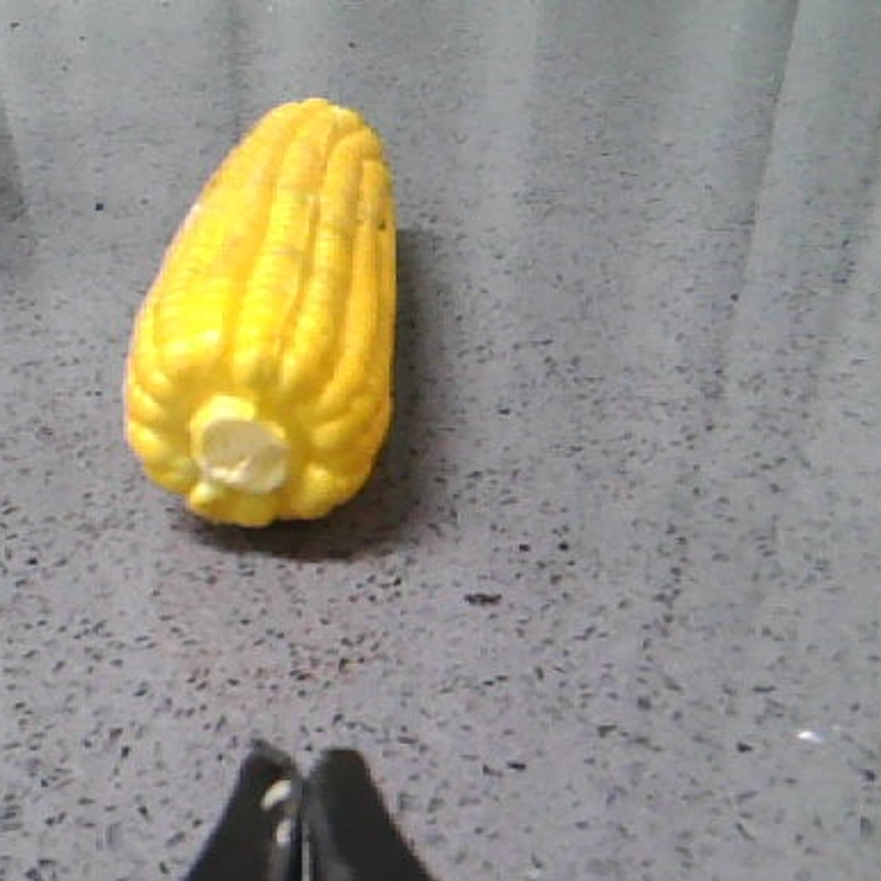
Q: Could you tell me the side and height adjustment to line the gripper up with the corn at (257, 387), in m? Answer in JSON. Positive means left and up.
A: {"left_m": 0.007, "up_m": 0.026}
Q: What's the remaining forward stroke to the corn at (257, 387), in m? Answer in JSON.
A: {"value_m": 0.090}
